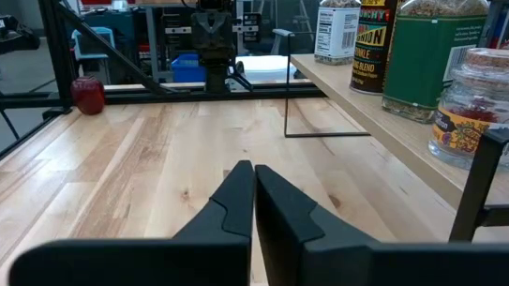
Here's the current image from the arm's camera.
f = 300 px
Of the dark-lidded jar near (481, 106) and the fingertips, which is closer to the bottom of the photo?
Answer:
the fingertips
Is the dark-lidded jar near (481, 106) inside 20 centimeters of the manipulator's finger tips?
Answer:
yep
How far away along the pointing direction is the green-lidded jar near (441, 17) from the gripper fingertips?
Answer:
0.113 meters
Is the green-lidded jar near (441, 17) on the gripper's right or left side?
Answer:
right
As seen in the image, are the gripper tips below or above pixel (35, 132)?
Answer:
below
